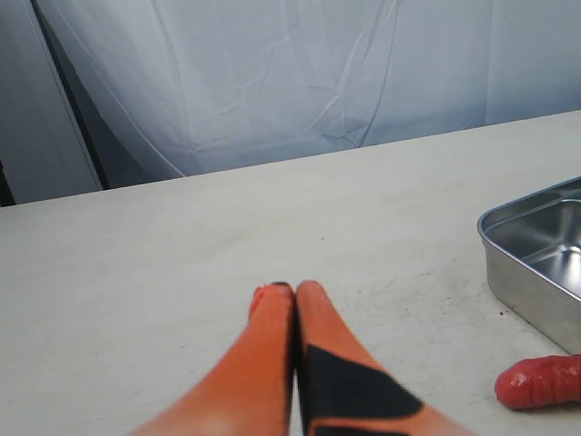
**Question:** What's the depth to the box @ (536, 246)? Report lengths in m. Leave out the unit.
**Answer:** 0.410

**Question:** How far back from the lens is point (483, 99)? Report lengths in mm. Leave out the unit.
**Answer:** 733

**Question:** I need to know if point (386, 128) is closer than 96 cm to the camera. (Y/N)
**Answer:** Y

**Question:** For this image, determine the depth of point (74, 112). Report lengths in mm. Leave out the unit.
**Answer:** 860

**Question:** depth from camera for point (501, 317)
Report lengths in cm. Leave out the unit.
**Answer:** 35.4

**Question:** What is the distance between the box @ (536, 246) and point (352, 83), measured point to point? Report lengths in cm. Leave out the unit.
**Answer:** 38.2

